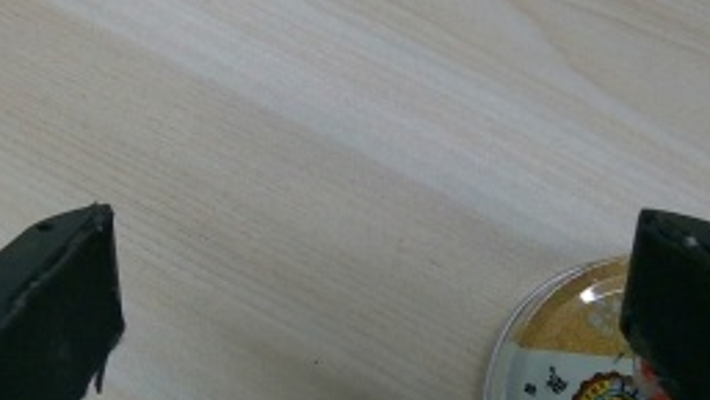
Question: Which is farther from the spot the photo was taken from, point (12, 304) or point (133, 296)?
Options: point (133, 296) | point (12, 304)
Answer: point (133, 296)

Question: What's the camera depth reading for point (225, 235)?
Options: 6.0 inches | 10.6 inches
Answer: 6.0 inches

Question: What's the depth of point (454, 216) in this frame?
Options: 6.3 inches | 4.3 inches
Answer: 6.3 inches

